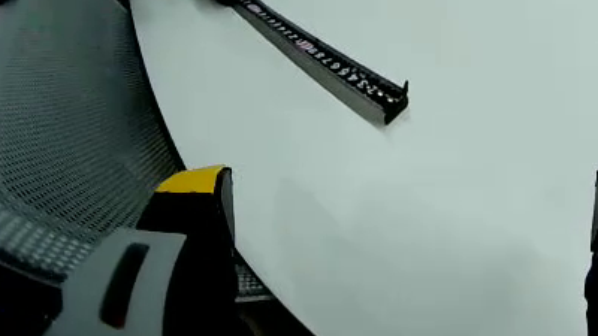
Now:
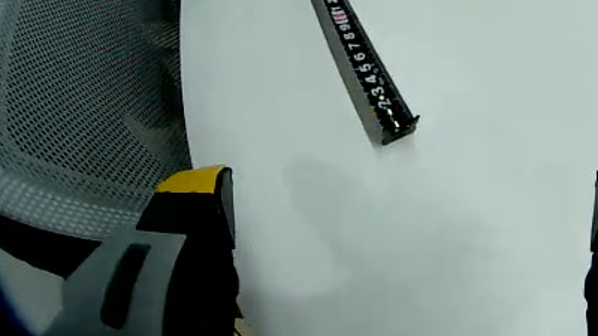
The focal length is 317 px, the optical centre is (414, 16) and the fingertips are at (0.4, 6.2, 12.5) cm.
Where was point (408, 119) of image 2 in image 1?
[398, 92]
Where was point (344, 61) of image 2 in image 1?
[322, 73]
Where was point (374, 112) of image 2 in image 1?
[368, 98]
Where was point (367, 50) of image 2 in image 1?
[339, 59]
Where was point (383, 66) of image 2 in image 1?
[359, 64]
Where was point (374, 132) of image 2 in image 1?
[373, 114]
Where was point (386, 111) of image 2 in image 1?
[376, 94]
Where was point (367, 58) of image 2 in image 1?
[342, 65]
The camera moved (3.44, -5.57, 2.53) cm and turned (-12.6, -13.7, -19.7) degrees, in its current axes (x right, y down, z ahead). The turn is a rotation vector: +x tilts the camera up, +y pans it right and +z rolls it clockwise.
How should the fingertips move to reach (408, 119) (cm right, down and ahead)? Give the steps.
In image 1: (398, 92)
Lens distortion: small
Corrected for the turn = (398, 92) rotated by (12.6, 13.7, 19.7) degrees = (460, 26)
Parallax in y = 26 − 119 = -93 px
Pixels from centre = 26 − 16 = 10 px
Depth = (focal length × move down − pixels from centre × move ahead) ÷ parallax = (317 × (-5.57) − 10 × 2.53) ÷ (-93) = (-1765.69 − 25.3) ÷ (-93) = -1790.99 ÷ (-93) = 19.3 cm
Right of the camera ≈ -0.4 cm
Down from the camera ≈ 6.5 cm
From the fingertips = (right, down, depth) − fingertips = (-0.4, 6.5, 19.3) − (0.4, 6.2, 12.5) = (-0.8, 0.3, 6.8) cm
Would closing now pinch that exact spot? no
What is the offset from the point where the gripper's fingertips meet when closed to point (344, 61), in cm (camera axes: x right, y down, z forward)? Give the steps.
In image 1: (322, 73)
Lens distortion: small
Corrected for the turn = (322, 73) rotated by (12.6, 13.7, 19.7) degrees = (398, -17)
Parallax in y = -17 − 61 = -78 px
Pixels from centre = -17 − 16 = -33 px
Depth = (focal length × move down − pixels from centre × move ahead) ÷ parallax = (317 × (-5.57) − (-33) × 2.53) ÷ (-78) = (-1765.69 − (-83.49)) ÷ (-78) = -1682.2 ÷ (-78) = 21.6 cm
Right of the camera ≈ -4.9 cm
Down from the camera ≈ 3.2 cm
From the fingertips = (right, down, depth) − fingertips = (-4.9, 3.2, 21.6) − (0.4, 6.2, 12.5) = (-5.3, -3.0, 9.1) cm
Would closing now pinch that exact spot? no
